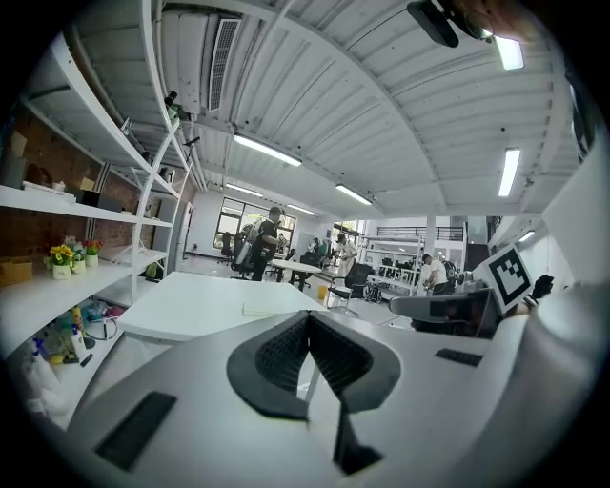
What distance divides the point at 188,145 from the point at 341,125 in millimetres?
2289

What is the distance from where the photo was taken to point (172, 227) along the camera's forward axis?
63.02 inches

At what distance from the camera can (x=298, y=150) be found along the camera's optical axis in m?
2.532

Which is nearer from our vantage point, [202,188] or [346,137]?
[346,137]

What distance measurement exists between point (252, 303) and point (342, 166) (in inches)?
120.79

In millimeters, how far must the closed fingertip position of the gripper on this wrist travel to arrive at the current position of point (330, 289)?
2614

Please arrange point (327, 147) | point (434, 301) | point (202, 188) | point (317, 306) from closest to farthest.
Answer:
point (434, 301) → point (317, 306) → point (327, 147) → point (202, 188)

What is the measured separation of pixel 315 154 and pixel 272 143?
0.875 meters

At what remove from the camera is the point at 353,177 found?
312.0 centimetres

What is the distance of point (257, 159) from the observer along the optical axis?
3.011 meters

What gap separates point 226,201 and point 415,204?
6141 mm

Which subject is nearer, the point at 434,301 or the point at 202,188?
the point at 434,301

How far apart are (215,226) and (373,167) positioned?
515.7 centimetres

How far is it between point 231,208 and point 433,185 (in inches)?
233.14

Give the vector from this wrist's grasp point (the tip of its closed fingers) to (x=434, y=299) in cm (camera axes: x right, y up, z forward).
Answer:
(14.0, -1.3, 1.6)

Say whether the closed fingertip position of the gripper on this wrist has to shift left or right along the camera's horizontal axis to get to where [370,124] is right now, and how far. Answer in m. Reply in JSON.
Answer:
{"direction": "right", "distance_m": 0.914}

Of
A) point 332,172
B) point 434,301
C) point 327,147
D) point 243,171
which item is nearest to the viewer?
point 434,301

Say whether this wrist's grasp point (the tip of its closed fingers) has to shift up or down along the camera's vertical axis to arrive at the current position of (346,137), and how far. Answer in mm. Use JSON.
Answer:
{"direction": "up", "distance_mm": 1747}

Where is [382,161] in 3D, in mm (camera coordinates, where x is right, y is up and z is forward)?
(1458, 1522, 2311)

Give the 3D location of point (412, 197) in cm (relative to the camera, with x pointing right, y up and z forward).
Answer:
(283.3, 117.6, 320.8)

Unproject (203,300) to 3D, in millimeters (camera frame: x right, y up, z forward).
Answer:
(-419, -242, 493)

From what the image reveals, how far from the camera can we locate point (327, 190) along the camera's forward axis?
4.015 metres

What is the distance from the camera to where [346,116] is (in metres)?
1.584

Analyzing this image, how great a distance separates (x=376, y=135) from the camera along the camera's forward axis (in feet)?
5.804

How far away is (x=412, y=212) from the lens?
3.783 meters

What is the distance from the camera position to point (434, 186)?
7.912 feet

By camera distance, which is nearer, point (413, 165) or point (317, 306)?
point (317, 306)
